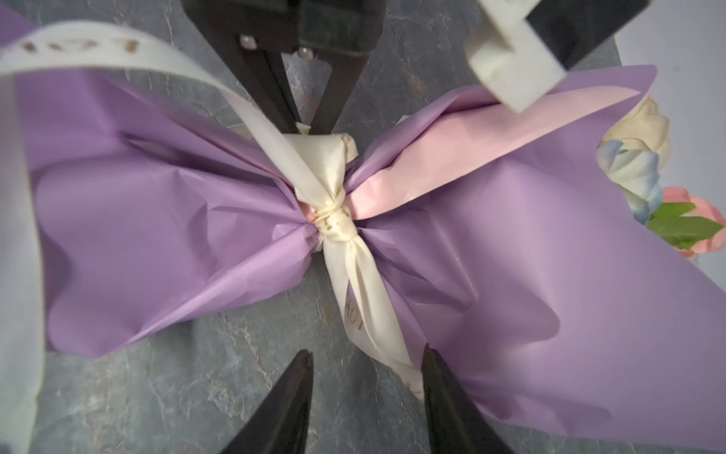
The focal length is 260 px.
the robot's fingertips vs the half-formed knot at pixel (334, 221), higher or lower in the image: lower
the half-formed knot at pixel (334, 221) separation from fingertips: 5.3 cm
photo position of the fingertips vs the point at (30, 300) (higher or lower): lower
